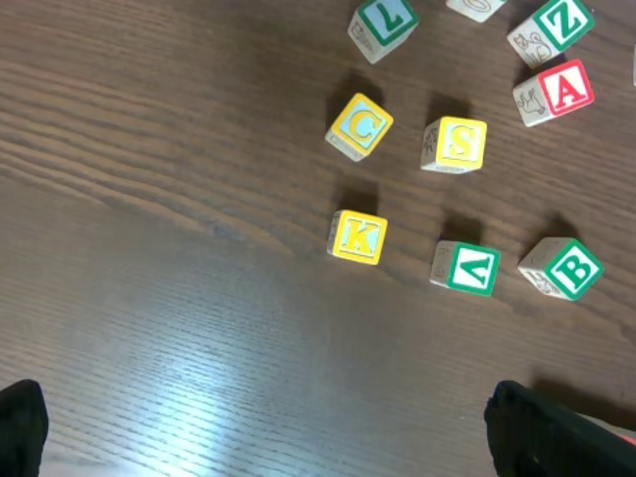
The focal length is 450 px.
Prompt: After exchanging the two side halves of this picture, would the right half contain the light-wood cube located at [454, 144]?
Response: no

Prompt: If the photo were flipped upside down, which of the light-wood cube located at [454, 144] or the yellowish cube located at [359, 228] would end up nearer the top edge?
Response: the yellowish cube

